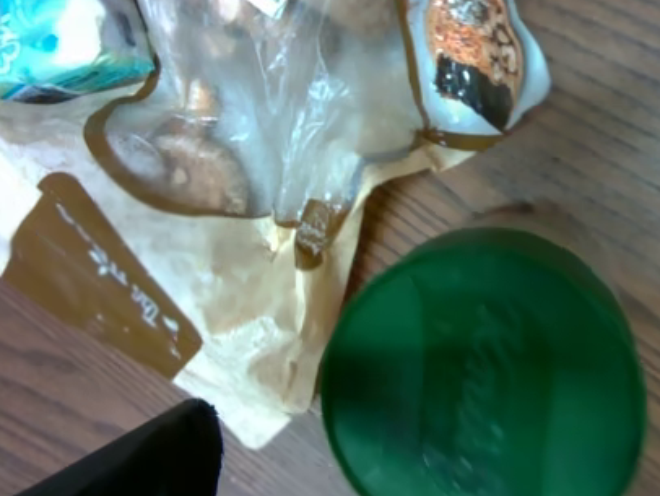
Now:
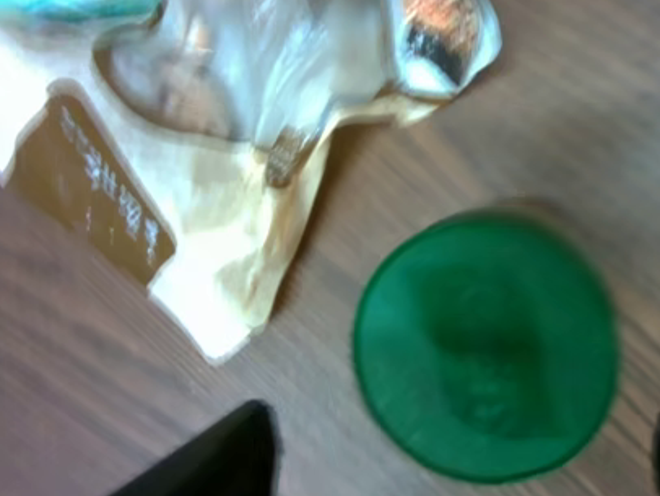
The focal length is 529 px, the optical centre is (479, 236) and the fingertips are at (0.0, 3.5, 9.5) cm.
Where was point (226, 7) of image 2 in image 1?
[229, 67]
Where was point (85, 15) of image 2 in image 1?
[71, 95]
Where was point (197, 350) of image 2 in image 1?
[234, 443]
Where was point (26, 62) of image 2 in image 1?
[12, 158]
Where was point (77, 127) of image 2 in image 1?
[75, 224]
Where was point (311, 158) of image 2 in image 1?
[343, 230]
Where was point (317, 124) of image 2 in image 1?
[347, 191]
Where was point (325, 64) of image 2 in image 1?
[348, 120]
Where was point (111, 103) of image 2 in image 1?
[110, 191]
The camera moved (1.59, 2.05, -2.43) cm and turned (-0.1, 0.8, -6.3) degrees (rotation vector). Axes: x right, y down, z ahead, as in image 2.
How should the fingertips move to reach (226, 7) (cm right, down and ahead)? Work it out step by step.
In image 1: (229, 67)
Lens distortion: small
With the camera's turn undone = (229, 67) rotated by (0.1, -0.8, 6.3) degrees = (240, 38)
Parallax in y = 38 − 7 = 31 px
Pixels from centre = 38 − 236 = -198 px
Depth = (focal length × move down − pixels from centre × move ahead) / parallax = (529 × 2.05 − (-198) × (-2.43)) / 31 = (1084.45 − 481.14) / 31 = 603.31 / 31 = 19.5 cm
Right of the camera ≈ -9.4 cm
Down from the camera ≈ -8.6 cm
From the fingertips = (right, down, depth) − fingertips = (-9.4, -8.6, 19.5) − (0.0, 3.5, 9.5) = (-9.4, -12.1, 10.0) cm
Would the fingertips close on that exact spot? no
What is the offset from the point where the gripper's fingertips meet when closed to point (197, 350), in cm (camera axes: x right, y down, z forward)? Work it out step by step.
In image 1: (234, 443)
Lens distortion: small
With the camera's turn undone = (234, 443) rotated by (0.1, -0.8, 6.3) degrees = (204, 415)
Parallax in y = 415 − 350 = 65 px
Pixels from centre = 415 − 236 = 179 px
Depth = (focal length × move down − pixels from centre × move ahead) / parallax = (529 × 2.05 − 179 × (-2.43)) / 65 = (1084.45 − (-434.97)) / 65 = 1519.42 / 65 = 23.4 cm
Right of the camera = (x − centre x) × depth / focal length = (197 − 479) × 23.4 / 529 = -12.5 cm
Down from the camera = (y − centre y) × depth / focal length = (350 − 236) × 23.4 / 529 = 5.0 cm
From the fingertips = (right, down, depth) − fingertips = (-12.5, 5.0, 23.4) − (0.0, 3.5, 9.5) = (-12.5, 1.5, 13.9) cm
Would the fingertips close on that exact spot? no
